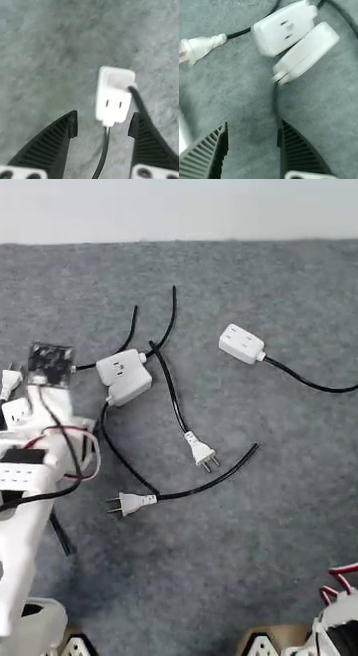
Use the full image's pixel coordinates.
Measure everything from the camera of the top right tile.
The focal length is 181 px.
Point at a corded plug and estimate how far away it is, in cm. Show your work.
Location: (197, 47)
Edge pixels: (191, 38), (203, 56)
Span in pixels = √((203 - 191)² + (56 - 38)²) = 22 px
Real span ≈ 1.9 cm
Distance from the camera = focal length · real span / span in pixels = 181 · 1.9 / 22 = 15.6 cm
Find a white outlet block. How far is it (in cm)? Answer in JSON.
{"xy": [283, 26], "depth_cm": 15.2}
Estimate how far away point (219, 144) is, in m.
0.101
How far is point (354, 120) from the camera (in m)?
0.158
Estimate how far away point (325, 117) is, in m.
0.159
